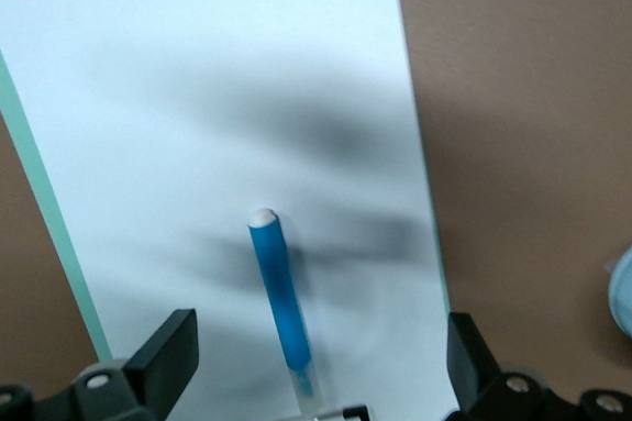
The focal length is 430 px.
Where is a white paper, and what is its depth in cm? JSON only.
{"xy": [221, 101], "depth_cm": 22.9}
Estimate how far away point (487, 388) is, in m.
0.104
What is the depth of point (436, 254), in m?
0.249
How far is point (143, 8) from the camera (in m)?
0.219
